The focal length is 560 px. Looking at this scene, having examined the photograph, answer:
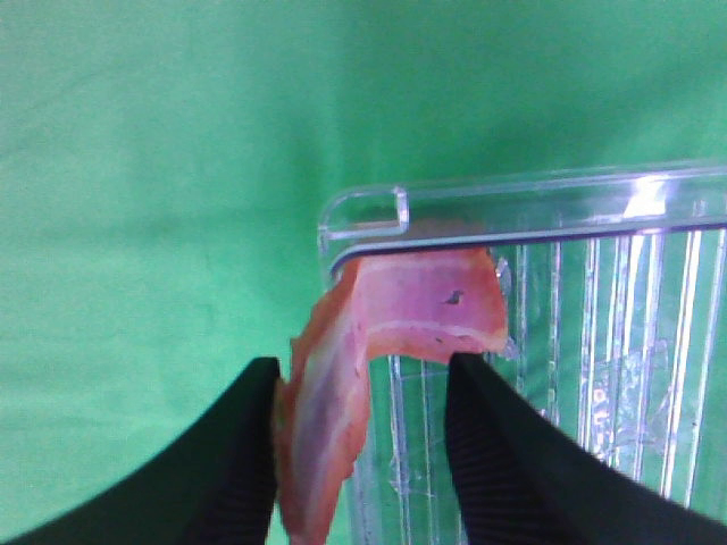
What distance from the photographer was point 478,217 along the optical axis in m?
0.179

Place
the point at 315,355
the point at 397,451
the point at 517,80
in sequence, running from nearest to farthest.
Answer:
the point at 315,355, the point at 517,80, the point at 397,451

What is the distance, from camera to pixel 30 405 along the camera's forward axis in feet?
0.660

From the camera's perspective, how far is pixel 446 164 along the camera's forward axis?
176 mm

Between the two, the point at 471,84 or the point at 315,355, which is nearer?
the point at 315,355

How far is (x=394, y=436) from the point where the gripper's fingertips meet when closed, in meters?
0.094

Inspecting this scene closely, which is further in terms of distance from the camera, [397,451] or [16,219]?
[397,451]

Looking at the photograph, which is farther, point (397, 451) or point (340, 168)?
point (397, 451)

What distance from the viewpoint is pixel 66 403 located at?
0.659ft

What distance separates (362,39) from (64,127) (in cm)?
9.4

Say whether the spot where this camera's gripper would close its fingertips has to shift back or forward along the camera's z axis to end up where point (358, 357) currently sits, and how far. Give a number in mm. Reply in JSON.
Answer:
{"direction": "forward", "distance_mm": 27}

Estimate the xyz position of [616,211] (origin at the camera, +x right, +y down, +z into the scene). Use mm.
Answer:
(81, -11, 180)

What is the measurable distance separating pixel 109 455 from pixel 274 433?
5.60 inches

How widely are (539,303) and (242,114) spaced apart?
0.115 meters

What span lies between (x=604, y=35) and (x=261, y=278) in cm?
12.8

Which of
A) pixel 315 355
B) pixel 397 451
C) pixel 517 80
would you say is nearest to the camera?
pixel 315 355

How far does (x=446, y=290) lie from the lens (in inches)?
7.26

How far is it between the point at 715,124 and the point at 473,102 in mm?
75

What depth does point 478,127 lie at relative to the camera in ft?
0.565

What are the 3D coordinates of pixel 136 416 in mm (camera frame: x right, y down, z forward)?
(-81, 61, 203)

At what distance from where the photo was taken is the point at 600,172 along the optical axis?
0.176 m

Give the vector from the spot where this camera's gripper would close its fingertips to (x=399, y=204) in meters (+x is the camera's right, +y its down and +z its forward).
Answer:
(0.012, -0.045, 0.056)

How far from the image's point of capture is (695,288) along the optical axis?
0.189 m

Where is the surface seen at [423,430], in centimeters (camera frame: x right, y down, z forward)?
(2.3, 6.7, 20.5)

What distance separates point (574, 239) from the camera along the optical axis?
183 mm

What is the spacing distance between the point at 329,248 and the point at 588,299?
8.9cm

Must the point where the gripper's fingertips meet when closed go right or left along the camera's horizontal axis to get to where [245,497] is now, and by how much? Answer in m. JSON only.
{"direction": "left", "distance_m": 0.018}
